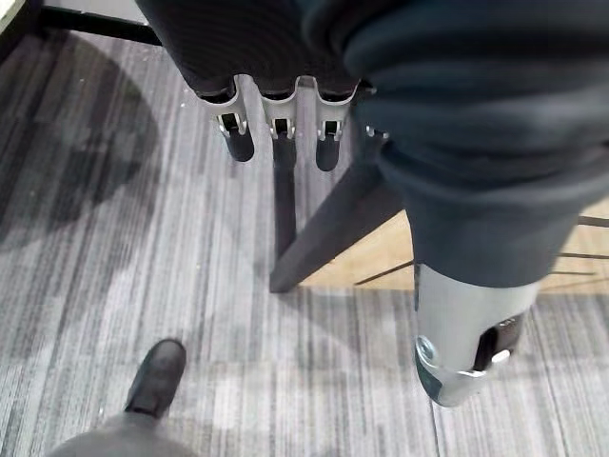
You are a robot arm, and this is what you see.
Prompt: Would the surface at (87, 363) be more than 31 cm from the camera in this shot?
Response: Yes

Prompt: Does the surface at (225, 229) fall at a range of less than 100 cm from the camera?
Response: Yes

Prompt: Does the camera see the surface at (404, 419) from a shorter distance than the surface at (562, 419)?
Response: Yes

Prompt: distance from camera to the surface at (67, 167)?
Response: Approximately 59.6 cm

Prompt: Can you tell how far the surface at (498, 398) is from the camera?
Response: Approximately 67.2 cm

